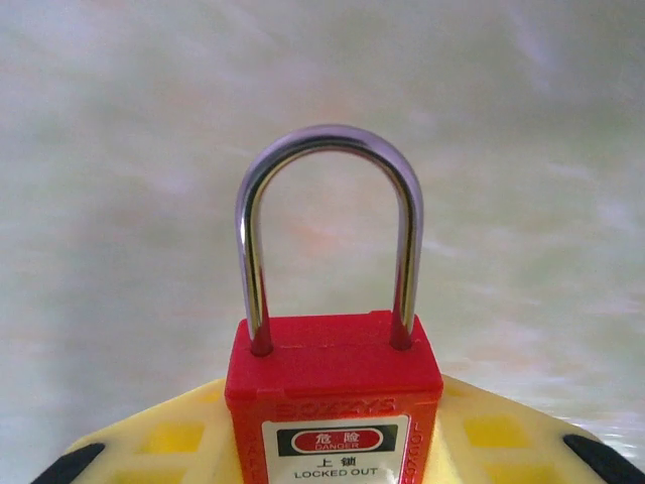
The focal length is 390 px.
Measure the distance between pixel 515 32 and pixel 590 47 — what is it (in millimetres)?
31

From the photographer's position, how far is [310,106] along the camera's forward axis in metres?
0.22

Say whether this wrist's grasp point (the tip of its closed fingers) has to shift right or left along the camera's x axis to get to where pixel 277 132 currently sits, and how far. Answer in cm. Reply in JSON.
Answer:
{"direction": "left", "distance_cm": 3.0}

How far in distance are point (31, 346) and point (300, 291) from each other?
0.30 meters

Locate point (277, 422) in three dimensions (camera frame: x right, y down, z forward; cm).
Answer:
(-0.9, 3.4, 7.3)

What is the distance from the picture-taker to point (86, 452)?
61mm

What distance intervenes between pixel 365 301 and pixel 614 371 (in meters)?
0.12

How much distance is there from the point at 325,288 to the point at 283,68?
0.432ft

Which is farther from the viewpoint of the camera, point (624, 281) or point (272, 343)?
point (624, 281)

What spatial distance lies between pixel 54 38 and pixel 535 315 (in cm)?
39.2

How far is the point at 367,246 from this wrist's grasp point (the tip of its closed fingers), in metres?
0.13

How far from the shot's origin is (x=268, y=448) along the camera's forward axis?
76 mm

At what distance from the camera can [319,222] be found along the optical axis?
0.23 meters

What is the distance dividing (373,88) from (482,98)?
55 mm

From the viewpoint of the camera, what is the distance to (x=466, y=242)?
0.645ft

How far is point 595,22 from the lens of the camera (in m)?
0.17

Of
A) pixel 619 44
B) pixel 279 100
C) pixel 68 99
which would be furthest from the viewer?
pixel 68 99

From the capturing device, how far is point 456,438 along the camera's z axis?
6.4 cm

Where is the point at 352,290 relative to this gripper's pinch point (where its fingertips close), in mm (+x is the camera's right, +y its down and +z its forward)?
(14, -9, 132)

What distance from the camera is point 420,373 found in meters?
0.07

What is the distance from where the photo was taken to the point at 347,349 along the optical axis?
7.9 cm

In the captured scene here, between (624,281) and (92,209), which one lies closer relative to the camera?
(624,281)

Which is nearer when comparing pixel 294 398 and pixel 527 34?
pixel 294 398

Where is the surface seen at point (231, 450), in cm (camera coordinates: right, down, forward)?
(-1.6, 3.6, 6.7)

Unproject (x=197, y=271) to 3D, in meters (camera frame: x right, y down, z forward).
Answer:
(-0.089, 0.020, 0.272)

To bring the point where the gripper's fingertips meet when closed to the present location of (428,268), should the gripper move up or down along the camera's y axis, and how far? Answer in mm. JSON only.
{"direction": "up", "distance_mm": 23}

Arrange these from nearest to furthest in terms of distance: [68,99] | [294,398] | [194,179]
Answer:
[294,398]
[194,179]
[68,99]
